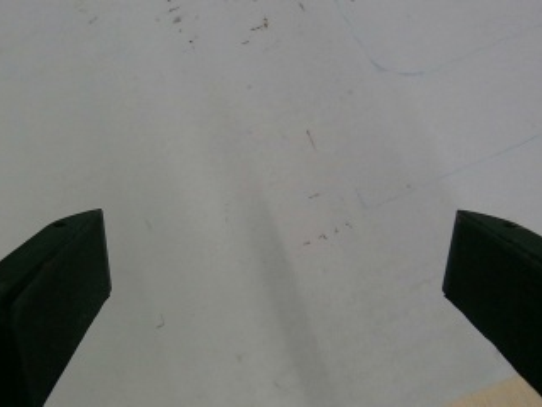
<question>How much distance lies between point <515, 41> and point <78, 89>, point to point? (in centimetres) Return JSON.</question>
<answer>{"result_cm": 31.5}</answer>
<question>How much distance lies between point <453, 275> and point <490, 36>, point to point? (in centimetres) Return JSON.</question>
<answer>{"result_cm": 24.6}</answer>
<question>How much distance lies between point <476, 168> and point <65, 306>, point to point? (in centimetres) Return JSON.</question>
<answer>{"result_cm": 25.4}</answer>
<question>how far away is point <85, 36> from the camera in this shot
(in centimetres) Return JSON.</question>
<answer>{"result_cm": 27.2}</answer>
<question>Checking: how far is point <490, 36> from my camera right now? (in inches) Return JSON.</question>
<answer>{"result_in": 10.7}</answer>
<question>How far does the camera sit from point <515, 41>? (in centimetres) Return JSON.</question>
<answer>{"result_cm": 27.1}</answer>
